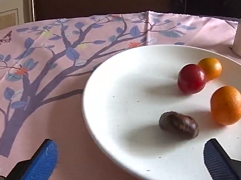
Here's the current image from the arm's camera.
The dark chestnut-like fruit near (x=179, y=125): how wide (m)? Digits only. 0.024
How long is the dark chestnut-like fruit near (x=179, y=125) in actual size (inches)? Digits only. 1.8
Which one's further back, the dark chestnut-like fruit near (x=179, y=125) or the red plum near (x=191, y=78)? red plum
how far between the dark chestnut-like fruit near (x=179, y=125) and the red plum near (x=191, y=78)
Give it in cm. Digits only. 7.8
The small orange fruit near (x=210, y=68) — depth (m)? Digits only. 0.276
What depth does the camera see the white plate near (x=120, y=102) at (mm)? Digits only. 251
